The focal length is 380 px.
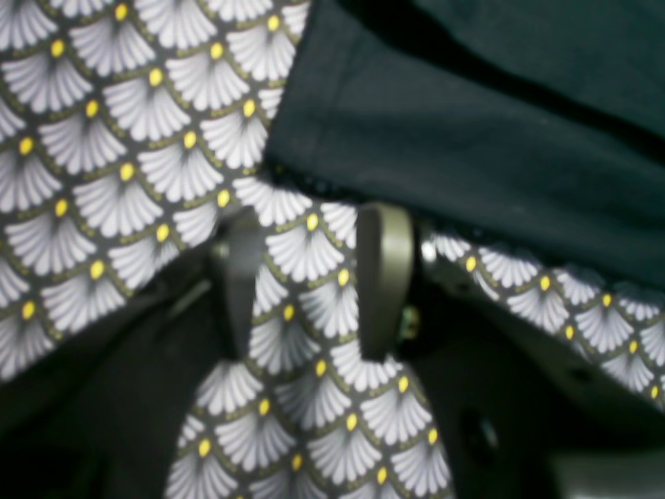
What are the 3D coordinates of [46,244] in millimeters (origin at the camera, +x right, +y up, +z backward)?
(-108, 2, -135)

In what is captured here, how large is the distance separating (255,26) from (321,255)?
0.102m

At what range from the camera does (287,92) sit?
0.154m

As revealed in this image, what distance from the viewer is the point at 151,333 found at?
68mm

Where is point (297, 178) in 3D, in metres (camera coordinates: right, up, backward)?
(-0.015, 0.030, -0.161)

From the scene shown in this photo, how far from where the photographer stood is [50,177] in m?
0.137

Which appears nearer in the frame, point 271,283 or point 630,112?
point 271,283

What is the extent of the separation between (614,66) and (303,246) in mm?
186

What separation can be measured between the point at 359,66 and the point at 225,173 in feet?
0.246

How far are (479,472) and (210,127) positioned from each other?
0.146 metres

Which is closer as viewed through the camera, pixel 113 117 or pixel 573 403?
pixel 573 403

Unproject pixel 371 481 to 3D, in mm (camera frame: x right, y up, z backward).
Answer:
(17, -99, -161)

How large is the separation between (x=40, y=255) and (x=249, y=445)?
0.360 feet

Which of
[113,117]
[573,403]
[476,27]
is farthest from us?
[476,27]

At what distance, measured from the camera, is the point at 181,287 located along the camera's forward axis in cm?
8.0

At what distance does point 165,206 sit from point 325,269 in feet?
0.229

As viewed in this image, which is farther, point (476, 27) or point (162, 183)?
point (476, 27)

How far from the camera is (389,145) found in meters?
0.167

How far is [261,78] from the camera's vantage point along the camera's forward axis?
15.9cm

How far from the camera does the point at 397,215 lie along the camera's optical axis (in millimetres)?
92

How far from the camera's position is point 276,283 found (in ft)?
0.511

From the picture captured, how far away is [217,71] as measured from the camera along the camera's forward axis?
15.5cm

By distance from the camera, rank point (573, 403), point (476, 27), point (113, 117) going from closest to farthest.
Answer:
point (573, 403) → point (113, 117) → point (476, 27)
